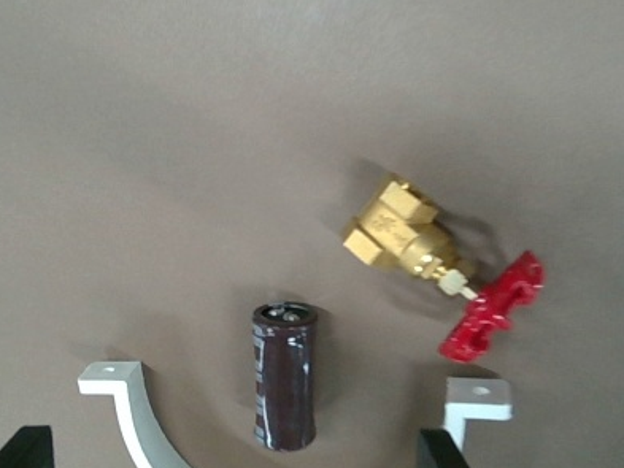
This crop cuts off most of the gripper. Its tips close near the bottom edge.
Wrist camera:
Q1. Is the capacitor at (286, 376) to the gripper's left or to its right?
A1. right

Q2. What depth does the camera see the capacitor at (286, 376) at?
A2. 26.6 cm

